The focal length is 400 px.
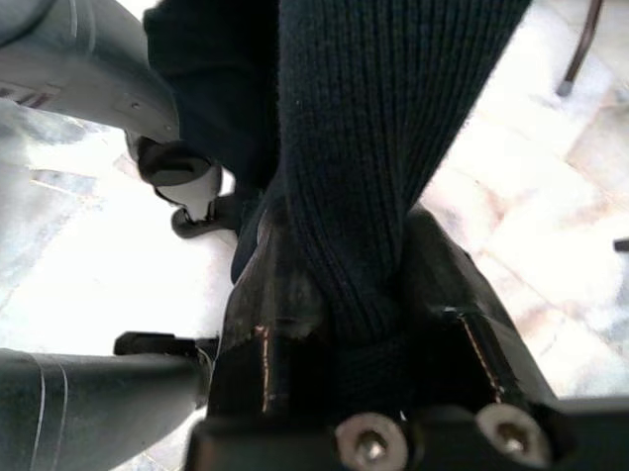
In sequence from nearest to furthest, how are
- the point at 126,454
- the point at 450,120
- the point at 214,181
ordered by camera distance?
the point at 450,120 → the point at 126,454 → the point at 214,181

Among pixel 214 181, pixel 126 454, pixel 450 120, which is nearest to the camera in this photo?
pixel 450 120

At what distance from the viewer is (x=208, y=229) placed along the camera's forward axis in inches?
29.51

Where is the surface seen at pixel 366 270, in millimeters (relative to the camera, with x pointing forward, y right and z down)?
(64, 8, 6)

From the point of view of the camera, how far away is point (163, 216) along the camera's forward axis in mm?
793

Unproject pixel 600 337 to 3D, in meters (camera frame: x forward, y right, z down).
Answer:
(0.737, 0.531, 0.190)

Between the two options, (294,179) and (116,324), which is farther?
(116,324)

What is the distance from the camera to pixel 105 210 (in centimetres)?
79.9

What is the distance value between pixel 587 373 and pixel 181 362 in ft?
2.368

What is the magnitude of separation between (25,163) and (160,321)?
452 mm

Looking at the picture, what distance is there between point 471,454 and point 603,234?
91.4 centimetres

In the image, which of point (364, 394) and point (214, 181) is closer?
point (364, 394)

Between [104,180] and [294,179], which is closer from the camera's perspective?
[294,179]

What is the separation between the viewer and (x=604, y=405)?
2.45 inches

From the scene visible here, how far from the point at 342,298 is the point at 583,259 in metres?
0.879

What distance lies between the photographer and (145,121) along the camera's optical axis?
0.332m

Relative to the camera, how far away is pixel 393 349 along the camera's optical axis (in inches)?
2.54

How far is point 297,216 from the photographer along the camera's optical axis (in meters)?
0.063

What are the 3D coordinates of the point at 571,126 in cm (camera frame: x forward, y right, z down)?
(83.9, 54.5, -23.3)

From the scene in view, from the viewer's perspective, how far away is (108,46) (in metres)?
0.258

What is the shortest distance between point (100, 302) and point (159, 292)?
0.377 ft

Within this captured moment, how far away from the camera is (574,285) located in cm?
75.8

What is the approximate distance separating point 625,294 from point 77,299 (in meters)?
1.045
